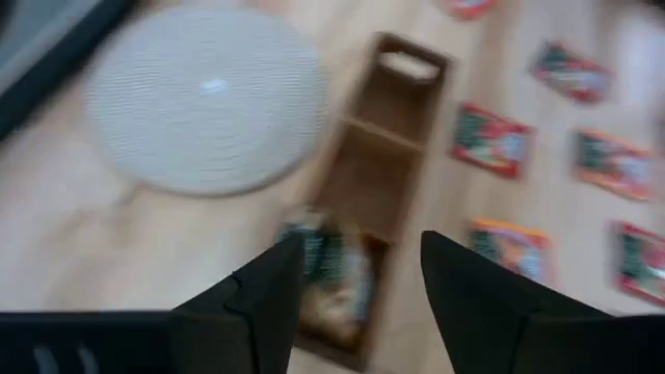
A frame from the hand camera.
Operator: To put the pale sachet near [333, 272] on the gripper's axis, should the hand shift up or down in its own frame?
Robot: Go down.
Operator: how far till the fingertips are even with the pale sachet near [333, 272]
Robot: Something like 0.064 m.
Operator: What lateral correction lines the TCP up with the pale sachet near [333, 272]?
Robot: About 0.011 m left, I think.
